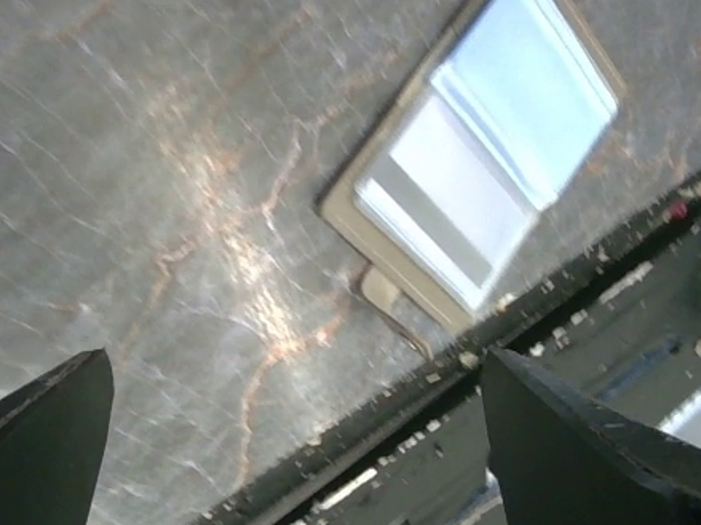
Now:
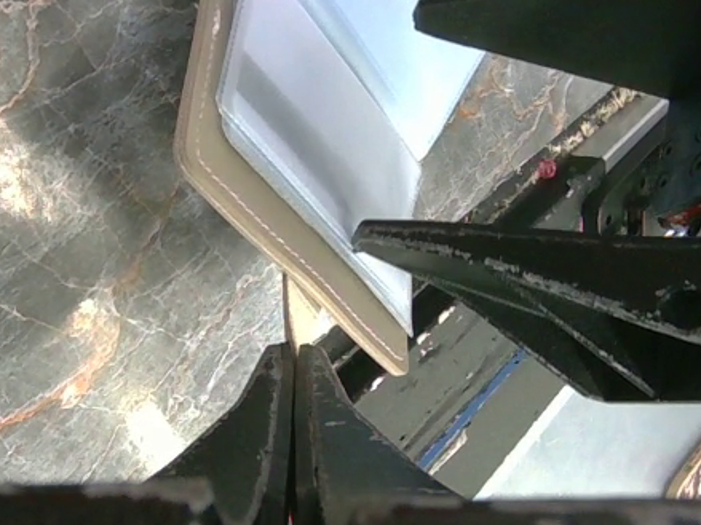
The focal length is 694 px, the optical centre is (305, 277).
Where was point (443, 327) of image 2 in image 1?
[576, 327]
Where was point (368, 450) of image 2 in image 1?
on the gripper
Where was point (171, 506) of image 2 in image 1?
on the gripper
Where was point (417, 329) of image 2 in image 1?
[554, 326]
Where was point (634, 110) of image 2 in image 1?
out of view
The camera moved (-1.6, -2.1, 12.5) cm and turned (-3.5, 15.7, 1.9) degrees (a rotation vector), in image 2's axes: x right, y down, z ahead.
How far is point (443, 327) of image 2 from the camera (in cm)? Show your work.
In image 1: (576, 327)
Lens distortion: small
Corrected for the turn = (576, 327) rotated by (3.5, -15.7, -1.9) degrees = (374, 277)
Shift in x = 374 − 443 = -69 px
Pixels from centre = 374 − 305 = 69 px
Depth = (focal length × move right − pixels from centre × move ahead) ÷ shift = (694 × (-1.6) − 69 × 12.5) ÷ (-69) = (-1110.4 − 862.5) ÷ (-69) = -1972.9 ÷ (-69) = 28.6 cm
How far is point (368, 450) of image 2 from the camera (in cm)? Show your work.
In image 1: it moves with the camera, so can't triangulate
Depth by eye ≈ 9.0 cm
